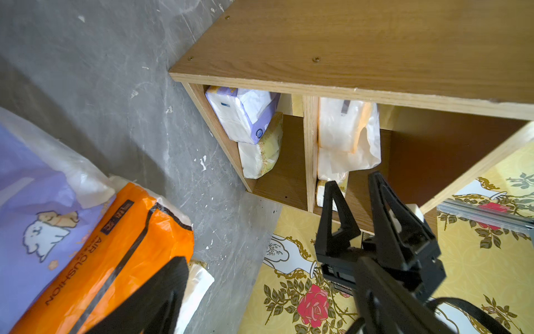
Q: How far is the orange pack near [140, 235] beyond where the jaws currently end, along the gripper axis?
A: 4.4 centimetres
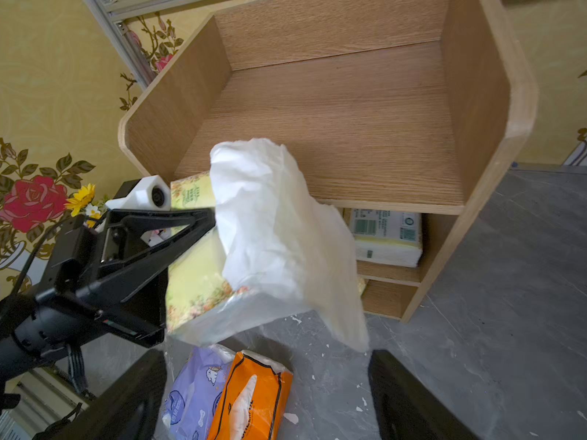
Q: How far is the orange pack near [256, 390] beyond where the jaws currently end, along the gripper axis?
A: 17.1 centimetres
